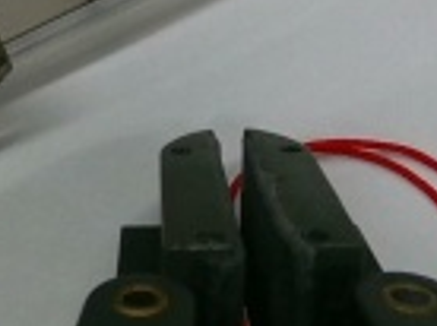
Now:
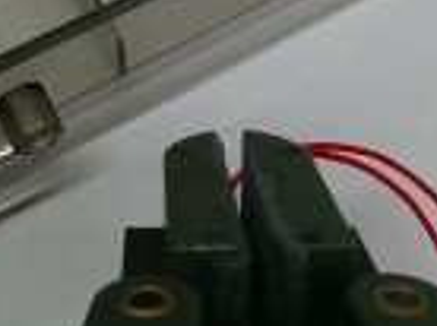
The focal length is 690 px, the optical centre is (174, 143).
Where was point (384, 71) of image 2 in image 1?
[421, 2]
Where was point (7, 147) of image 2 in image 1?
out of view
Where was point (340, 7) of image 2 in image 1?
out of view
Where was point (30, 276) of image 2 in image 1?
out of view
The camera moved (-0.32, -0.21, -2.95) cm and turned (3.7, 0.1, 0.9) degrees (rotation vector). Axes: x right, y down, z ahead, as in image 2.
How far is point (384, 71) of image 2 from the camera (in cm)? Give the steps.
In image 1: (421, 2)
Lens distortion: small
Corrected for the turn = (421, 2) rotated by (-3.7, -0.1, -0.9) degrees = (415, 44)
Shift in x = 415 - 384 = 31 px
Pixels from centre = 415 - 174 = 241 px
Depth = (focal length · move right - pixels from centre · move ahead) / shift = (690 · (-0.32) - 241 · (-2.95)) / 31 = (-220.8 - (-710.95)) / 31 = 490.15 / 31 = 15.8 cm
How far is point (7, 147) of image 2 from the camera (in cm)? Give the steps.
In image 1: out of view, so can't triangulate
Depth by eye ≈ 13.3 cm
